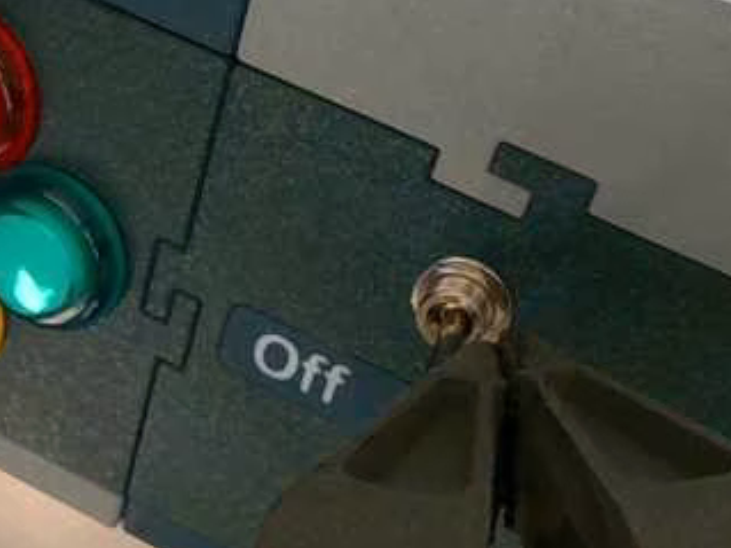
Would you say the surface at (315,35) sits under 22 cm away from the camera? yes
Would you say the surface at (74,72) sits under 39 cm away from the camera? yes
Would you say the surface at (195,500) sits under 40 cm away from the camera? yes
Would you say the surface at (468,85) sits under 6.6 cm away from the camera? no
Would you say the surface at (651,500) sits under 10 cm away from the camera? yes
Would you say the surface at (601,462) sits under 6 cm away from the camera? no
